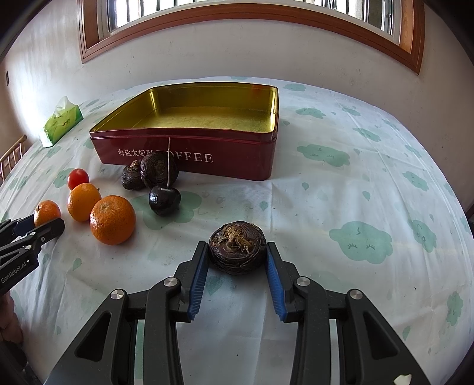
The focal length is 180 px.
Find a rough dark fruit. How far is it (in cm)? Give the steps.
Pixel: (237, 246)
Opposite edges: (210, 249), (265, 246)
Span in the image = √((265 − 210)² + (249 − 246)²) = 55 px
Real span ≈ 3.4 cm
Distance = focal length × real span ÷ span in the image = 180 × 3.4 ÷ 55 = 11.1 cm
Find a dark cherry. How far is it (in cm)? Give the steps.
Pixel: (163, 199)
Opposite edges: (163, 216), (165, 187)
Span in the image = √((165 − 163)² + (216 − 187)²) = 29 px
Real span ≈ 2.3 cm
Distance = focal length × real span ÷ span in the image = 180 × 2.3 ÷ 29 = 14.3 cm
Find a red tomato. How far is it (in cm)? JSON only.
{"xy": [81, 178], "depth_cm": 15.8}
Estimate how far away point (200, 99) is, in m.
0.287
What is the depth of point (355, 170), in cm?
19.0
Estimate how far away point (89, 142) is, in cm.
24.3
